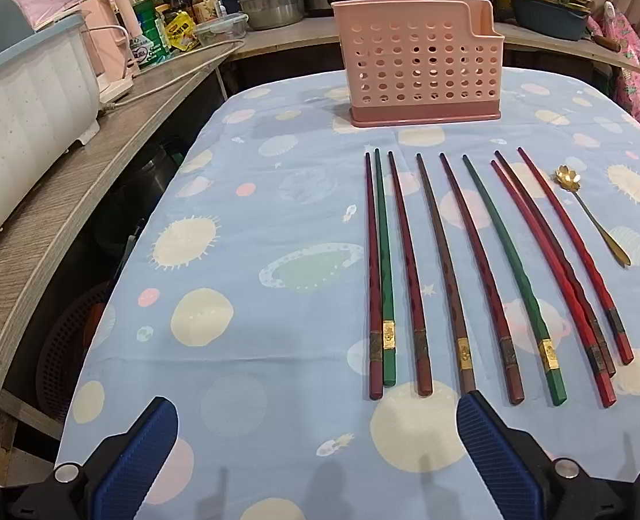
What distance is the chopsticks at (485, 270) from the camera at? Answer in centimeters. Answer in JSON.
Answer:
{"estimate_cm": 22.2}
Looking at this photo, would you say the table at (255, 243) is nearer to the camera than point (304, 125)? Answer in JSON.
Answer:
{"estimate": true}
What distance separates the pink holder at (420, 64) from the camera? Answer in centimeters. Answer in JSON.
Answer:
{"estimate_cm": 33.0}
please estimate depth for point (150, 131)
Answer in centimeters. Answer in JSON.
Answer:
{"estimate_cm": 38.5}
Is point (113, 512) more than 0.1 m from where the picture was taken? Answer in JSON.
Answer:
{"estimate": false}
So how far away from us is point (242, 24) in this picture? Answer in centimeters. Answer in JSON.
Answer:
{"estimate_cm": 77.9}
